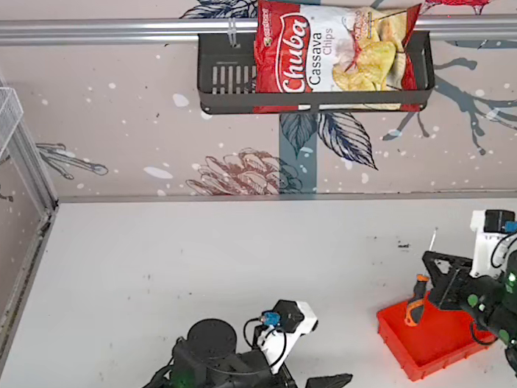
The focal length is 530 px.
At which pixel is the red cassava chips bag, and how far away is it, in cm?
(329, 54), 89.0 cm
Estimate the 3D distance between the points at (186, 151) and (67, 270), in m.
0.36
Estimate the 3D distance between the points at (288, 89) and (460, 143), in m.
0.48
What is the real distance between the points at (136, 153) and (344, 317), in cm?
58.9
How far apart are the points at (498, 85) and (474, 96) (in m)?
0.05
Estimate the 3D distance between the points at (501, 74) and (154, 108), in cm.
69.4
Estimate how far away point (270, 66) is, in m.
0.90
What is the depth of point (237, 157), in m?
1.20
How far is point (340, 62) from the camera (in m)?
0.90
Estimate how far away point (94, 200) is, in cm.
127.3
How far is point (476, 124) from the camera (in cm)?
114.4
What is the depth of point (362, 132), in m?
1.16
